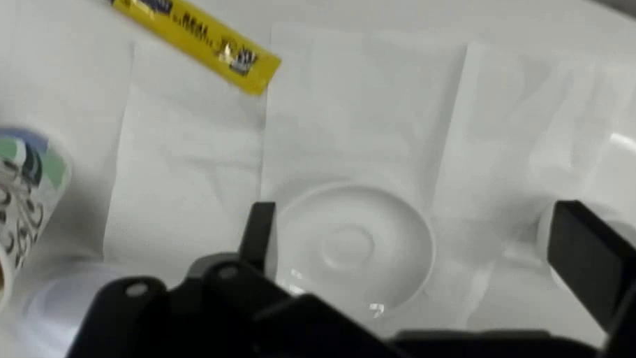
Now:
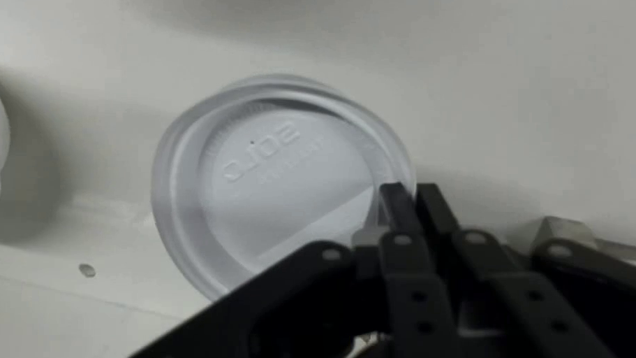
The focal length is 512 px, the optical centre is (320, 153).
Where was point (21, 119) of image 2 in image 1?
out of view
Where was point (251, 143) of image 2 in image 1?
out of view
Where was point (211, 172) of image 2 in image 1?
out of view
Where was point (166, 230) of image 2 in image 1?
out of view
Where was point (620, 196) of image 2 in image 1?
out of view
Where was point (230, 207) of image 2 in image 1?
out of view
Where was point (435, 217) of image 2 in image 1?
on the gripper
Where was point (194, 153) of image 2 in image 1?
out of view
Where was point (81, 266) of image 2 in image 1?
out of view
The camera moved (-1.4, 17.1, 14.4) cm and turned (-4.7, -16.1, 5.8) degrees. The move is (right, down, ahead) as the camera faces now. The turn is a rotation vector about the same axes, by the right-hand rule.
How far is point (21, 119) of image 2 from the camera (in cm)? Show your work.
Match in image 1: out of view, so can't triangulate
Estimated depth: about 34.1 cm
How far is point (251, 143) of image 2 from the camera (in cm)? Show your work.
Match in image 1: out of view, so can't triangulate
Estimated depth: about 18.6 cm
